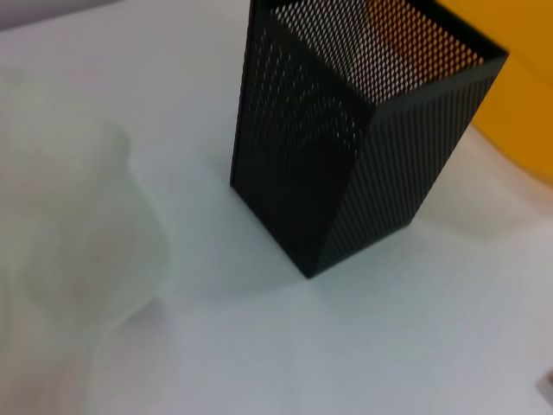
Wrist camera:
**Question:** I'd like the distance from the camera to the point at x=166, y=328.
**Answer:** 22.5 cm

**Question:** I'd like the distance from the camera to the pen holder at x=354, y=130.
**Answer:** 18.1 cm

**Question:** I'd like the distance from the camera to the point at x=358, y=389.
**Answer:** 22.2 cm

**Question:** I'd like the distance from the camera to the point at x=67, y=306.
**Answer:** 22.2 cm

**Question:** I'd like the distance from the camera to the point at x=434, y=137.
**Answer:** 21.3 cm

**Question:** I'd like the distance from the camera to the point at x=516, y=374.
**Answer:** 23.7 cm

